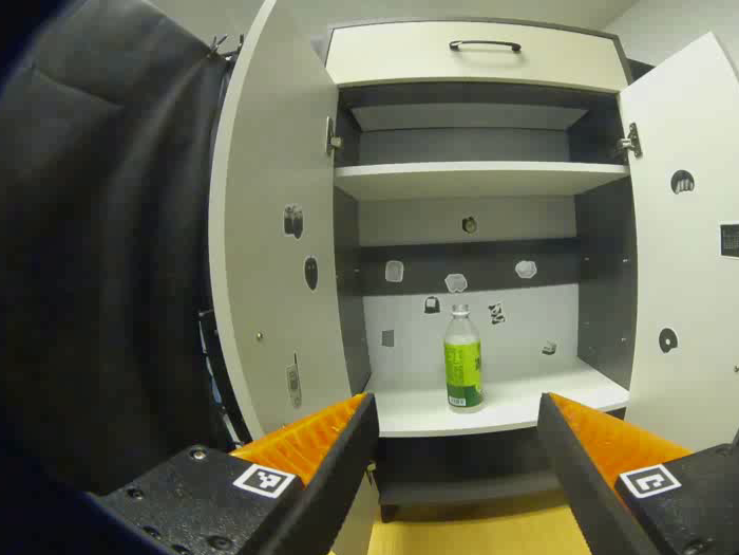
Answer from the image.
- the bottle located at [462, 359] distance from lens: 49.5 cm.
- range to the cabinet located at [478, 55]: 39.4 cm.
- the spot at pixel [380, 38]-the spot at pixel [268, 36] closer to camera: The spot at pixel [268, 36].
